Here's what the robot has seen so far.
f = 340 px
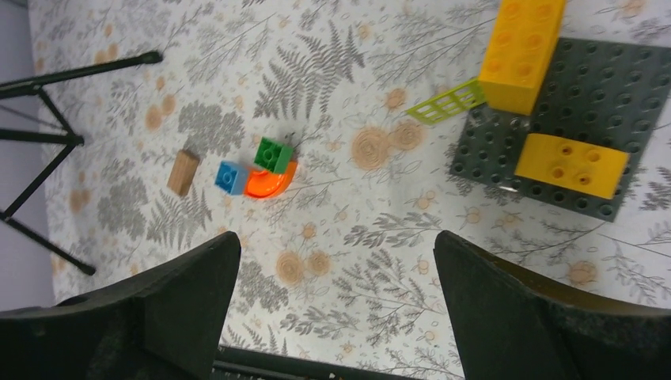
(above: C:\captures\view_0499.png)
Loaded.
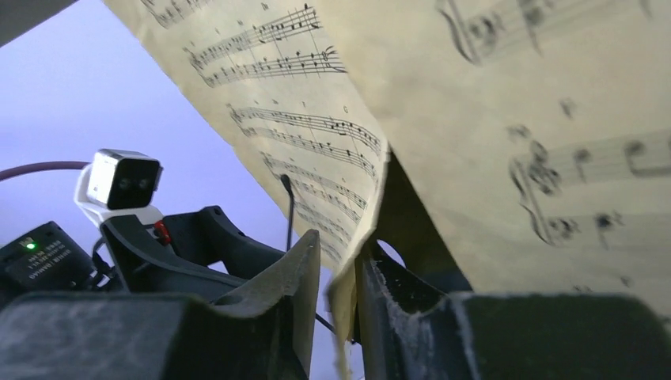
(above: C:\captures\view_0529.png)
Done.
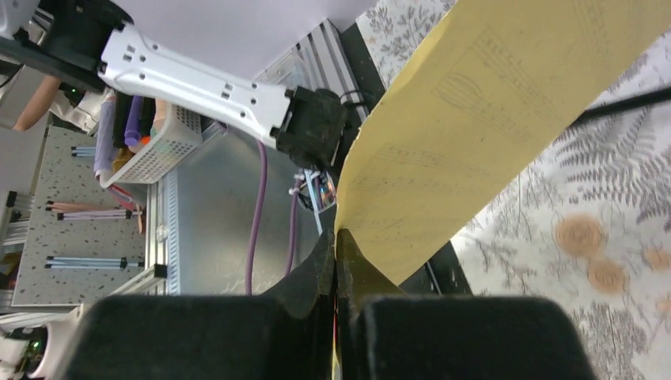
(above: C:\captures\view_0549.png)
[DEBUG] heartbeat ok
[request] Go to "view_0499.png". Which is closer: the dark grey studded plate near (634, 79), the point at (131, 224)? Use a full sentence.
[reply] Comparing the dark grey studded plate near (634, 79) with the point at (131, 224), the nearer to the camera is the dark grey studded plate near (634, 79).
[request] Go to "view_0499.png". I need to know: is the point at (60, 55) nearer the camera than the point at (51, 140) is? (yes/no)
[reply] No
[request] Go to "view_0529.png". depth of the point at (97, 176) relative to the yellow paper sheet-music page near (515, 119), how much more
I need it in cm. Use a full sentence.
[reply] The depth gap between the yellow paper sheet-music page near (515, 119) and the farther point at (97, 176) is 18.8 centimeters.
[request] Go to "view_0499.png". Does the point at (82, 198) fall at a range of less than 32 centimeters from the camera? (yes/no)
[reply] No
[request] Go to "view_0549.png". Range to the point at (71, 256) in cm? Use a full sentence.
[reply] The point at (71, 256) sits 175.2 centimeters from the camera.
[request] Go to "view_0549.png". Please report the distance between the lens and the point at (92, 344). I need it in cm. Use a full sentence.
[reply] The distance between the lens and the point at (92, 344) is 3.1 centimeters.
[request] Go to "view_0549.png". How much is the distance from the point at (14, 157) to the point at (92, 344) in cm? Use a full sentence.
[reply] The point at (14, 157) and the point at (92, 344) are 244.6 centimeters apart.
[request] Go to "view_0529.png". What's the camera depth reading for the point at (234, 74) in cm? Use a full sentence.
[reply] The point at (234, 74) has a depth from the camera of 18.9 centimeters.
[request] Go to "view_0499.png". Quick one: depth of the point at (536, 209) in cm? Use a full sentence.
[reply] The distance from the camera to the point at (536, 209) is 28.7 centimeters.
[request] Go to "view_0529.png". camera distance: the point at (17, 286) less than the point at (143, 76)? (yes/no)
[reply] Yes
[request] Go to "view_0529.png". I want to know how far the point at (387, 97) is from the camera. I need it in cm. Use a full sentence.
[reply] The point at (387, 97) appears at a camera distance of 7.1 centimeters.
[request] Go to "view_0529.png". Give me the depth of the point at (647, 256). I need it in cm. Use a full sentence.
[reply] The camera depth at the point at (647, 256) is 6.0 centimeters.
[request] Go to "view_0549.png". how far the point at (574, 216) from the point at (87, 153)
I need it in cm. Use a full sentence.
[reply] From the point at (574, 216) to the point at (87, 153) it is 248.1 centimeters.
